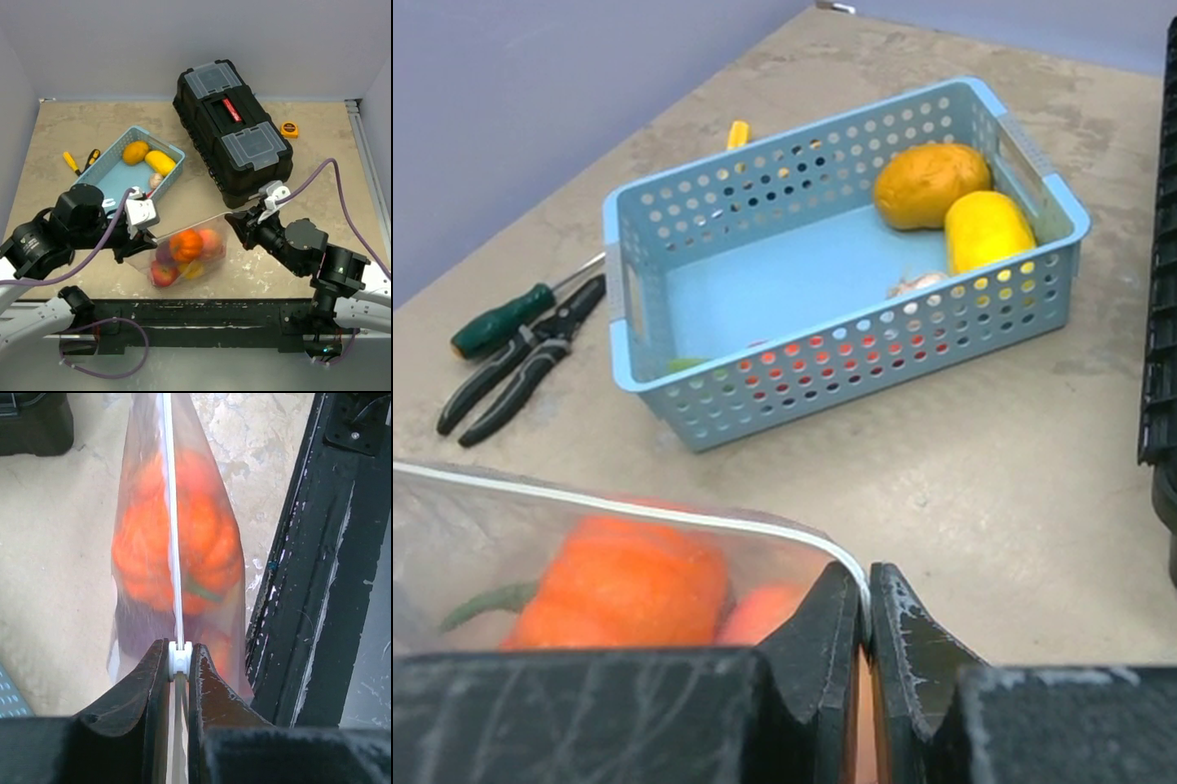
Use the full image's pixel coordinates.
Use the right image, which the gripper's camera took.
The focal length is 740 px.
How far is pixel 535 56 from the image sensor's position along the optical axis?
72.5 cm

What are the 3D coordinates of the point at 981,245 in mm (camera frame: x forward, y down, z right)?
(471, -95, 128)

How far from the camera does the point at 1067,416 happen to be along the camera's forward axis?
0.442 m

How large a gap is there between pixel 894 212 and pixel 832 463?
0.211 metres

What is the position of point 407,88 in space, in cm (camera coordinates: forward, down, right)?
(66.7, -25.7, -31.6)

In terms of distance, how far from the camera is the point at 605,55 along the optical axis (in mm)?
771

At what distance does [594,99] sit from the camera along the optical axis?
2.565 feet

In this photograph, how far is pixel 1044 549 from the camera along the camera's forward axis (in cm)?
39.5

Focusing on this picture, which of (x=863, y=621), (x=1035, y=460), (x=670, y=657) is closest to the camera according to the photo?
(x=670, y=657)

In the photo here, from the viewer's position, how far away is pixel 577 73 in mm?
760

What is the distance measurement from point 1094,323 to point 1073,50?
1.178ft

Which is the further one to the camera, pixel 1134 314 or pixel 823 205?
pixel 823 205

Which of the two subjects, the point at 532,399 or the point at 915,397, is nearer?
the point at 915,397

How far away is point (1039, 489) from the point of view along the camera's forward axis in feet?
1.369

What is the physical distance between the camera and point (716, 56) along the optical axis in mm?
857

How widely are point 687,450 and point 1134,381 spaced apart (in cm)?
29.5

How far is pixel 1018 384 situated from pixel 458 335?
1.415 ft
